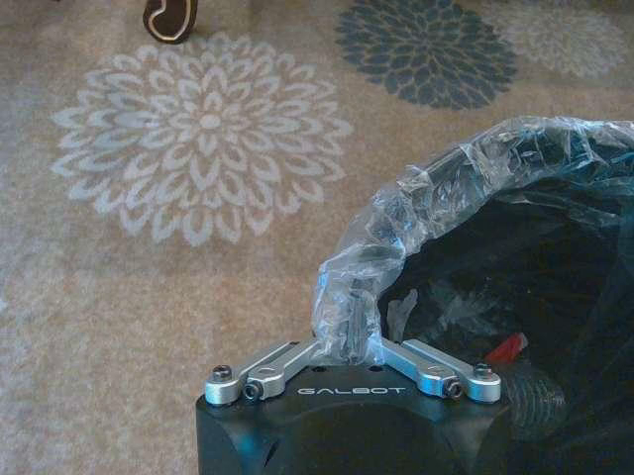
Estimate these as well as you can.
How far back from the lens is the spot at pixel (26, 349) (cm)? ~43.3 cm
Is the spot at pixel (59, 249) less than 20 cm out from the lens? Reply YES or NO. NO
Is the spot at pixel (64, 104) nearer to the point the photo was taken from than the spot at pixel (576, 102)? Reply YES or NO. YES
